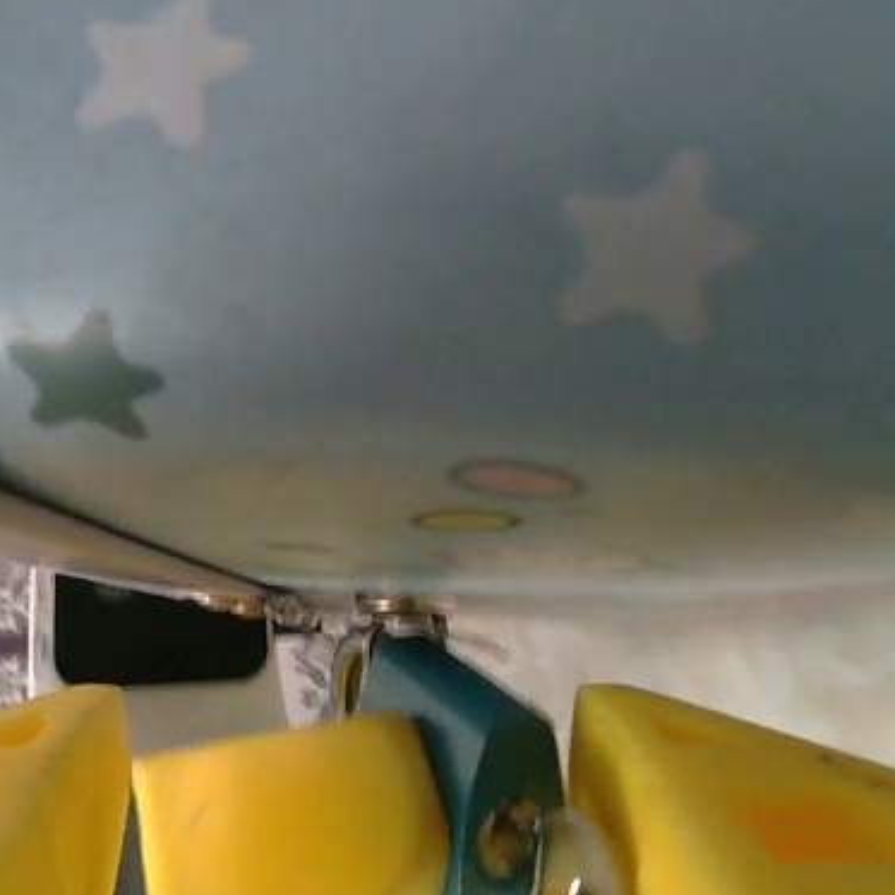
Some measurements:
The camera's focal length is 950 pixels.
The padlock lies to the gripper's right.
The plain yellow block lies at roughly 9.5cm from the camera.
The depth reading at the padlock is 9.0cm.
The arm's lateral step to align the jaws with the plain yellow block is 0.8cm left.
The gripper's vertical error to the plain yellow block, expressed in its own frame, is 1.0cm down.
